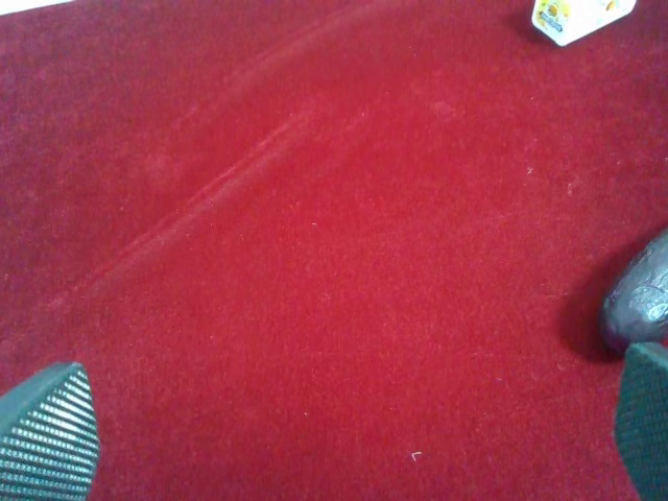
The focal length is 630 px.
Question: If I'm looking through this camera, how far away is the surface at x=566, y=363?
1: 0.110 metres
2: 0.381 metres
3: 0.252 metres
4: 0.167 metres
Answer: 2: 0.381 metres

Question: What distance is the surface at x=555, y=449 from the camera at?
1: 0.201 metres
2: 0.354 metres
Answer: 2: 0.354 metres

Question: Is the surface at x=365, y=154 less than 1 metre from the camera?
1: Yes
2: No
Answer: 1: Yes

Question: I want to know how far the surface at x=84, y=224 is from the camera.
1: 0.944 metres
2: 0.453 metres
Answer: 2: 0.453 metres

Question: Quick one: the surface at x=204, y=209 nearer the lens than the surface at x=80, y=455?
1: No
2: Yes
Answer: 1: No

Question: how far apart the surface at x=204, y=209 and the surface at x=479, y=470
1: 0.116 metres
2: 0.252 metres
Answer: 2: 0.252 metres

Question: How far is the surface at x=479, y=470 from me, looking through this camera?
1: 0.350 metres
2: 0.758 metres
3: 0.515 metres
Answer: 1: 0.350 metres

